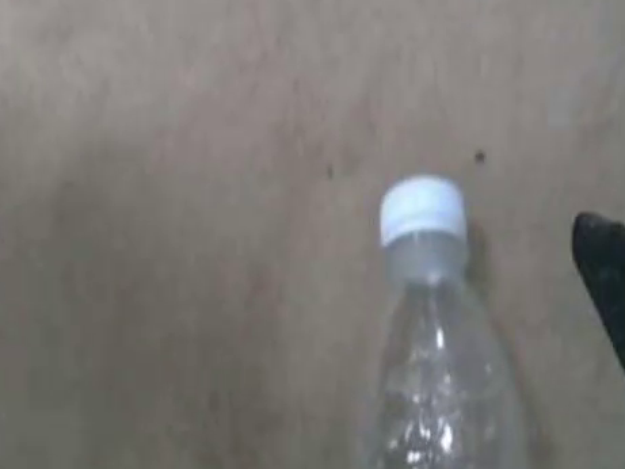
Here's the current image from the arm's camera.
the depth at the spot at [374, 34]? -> About 305mm.
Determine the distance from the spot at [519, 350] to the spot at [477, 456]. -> About 45mm.
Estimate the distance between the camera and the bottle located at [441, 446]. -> About 222mm.
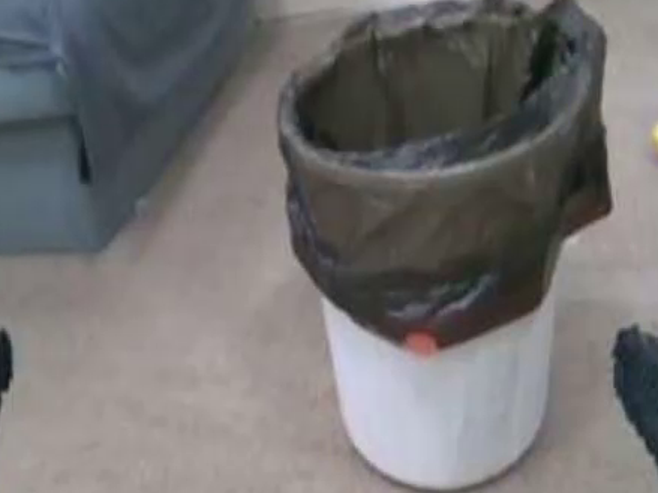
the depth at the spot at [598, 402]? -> About 726mm.
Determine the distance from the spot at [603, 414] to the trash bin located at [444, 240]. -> About 263mm.
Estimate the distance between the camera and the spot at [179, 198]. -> About 1202mm.
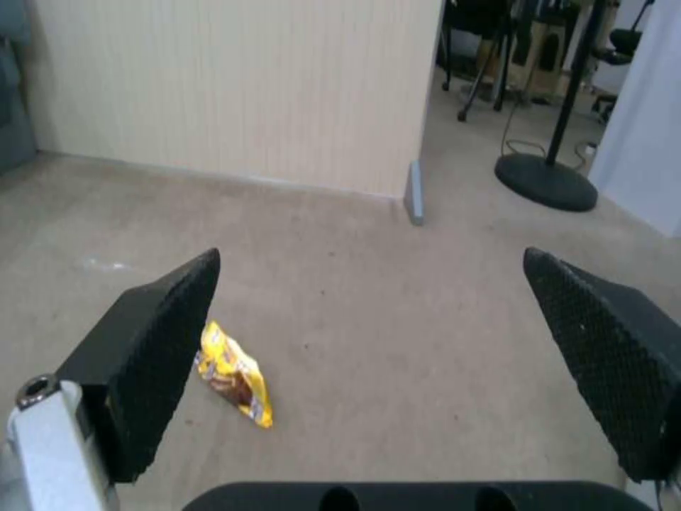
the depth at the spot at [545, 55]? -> About 3319mm.
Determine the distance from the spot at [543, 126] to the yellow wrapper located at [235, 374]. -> About 2578mm.
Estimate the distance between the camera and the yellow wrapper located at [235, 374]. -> About 616mm.
